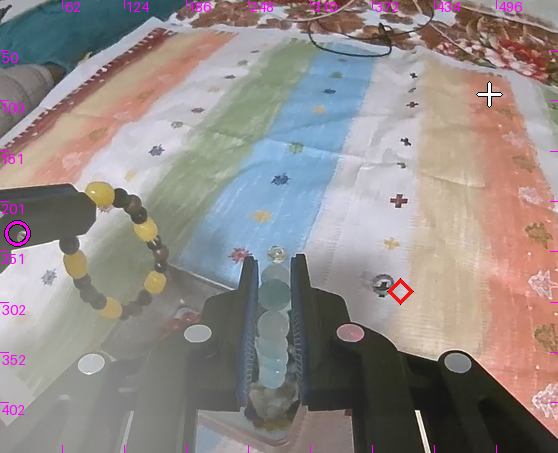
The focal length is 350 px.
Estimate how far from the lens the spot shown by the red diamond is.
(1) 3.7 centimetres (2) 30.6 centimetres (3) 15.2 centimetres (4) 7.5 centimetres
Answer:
(2) 30.6 centimetres
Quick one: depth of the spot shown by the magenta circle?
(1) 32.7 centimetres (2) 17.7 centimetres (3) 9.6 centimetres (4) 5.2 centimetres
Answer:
(3) 9.6 centimetres
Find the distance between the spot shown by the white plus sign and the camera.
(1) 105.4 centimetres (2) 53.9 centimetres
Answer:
(2) 53.9 centimetres
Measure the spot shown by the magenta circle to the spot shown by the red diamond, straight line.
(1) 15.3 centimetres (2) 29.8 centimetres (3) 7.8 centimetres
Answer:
(2) 29.8 centimetres
